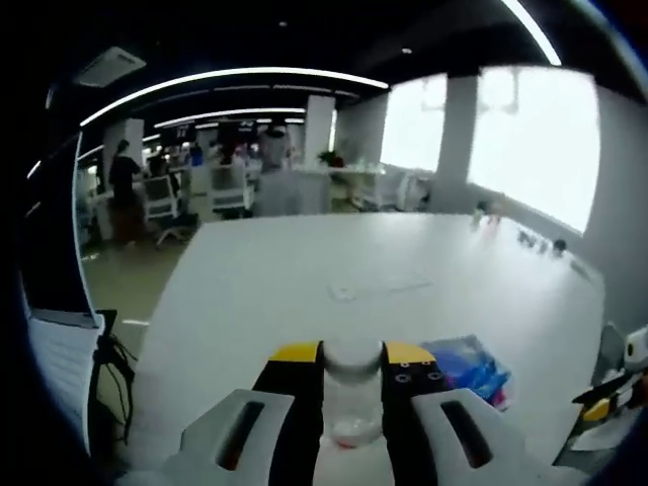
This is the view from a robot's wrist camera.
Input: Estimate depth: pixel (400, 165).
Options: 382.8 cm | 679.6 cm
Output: 382.8 cm
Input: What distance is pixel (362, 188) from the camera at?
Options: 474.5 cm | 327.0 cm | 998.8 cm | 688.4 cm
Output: 327.0 cm
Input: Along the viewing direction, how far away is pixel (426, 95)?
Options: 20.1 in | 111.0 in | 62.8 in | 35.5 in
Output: 111.0 in
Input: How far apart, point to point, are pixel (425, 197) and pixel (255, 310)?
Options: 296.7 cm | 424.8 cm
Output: 296.7 cm
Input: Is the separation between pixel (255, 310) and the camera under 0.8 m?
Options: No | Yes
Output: Yes
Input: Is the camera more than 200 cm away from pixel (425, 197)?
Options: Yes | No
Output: Yes
